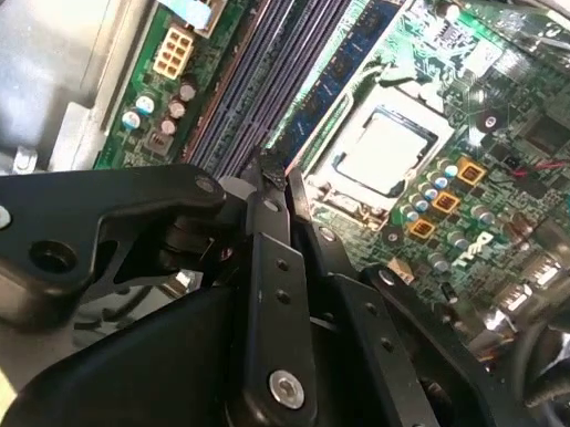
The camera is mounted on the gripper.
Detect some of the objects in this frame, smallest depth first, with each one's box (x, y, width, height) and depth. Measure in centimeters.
1. black cable: [508, 321, 39, 82], 20.6 cm
2. black cable: [102, 285, 51, 37], 27.5 cm

